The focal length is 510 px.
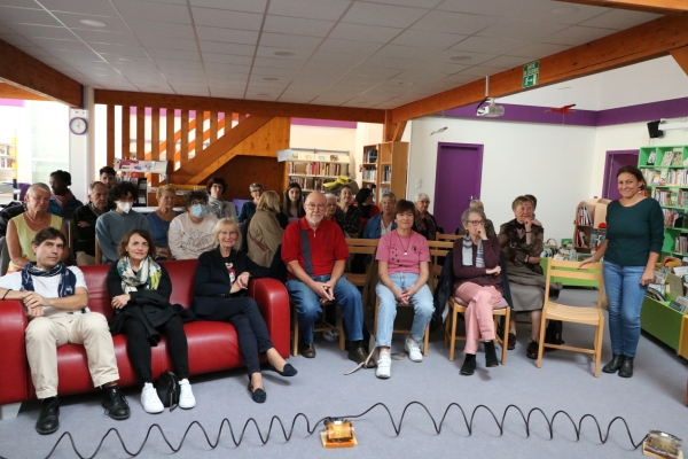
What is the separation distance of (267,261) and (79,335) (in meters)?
1.97

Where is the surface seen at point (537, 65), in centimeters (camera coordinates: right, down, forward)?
(193, -163, 512)

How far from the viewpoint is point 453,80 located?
6332 mm

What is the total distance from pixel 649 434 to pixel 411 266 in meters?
2.02

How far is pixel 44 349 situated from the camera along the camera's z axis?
2.78 m

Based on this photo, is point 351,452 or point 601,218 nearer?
point 351,452

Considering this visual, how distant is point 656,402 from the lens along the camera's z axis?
3459mm

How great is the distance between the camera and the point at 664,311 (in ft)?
15.3

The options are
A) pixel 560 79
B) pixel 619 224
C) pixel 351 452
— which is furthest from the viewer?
pixel 560 79

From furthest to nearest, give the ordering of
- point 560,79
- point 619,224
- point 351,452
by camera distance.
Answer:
point 560,79, point 619,224, point 351,452

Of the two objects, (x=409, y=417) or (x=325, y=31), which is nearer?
(x=409, y=417)

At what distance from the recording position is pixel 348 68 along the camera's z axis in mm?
5902

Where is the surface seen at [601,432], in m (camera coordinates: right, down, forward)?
(1.50, 1.18, 2.99)

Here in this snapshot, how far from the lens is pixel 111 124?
888 centimetres

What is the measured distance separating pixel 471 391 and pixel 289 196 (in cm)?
332

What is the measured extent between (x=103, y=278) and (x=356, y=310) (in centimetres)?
182

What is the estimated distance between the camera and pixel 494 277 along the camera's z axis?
4.11 metres

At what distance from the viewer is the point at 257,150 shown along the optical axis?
34.5 ft

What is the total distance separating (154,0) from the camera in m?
3.80

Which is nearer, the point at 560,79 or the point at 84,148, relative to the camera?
the point at 560,79

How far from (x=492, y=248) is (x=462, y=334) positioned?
3.32ft

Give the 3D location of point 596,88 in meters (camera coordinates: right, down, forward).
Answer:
(4.69, -2.61, 9.52)

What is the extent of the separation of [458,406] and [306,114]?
21.8 ft
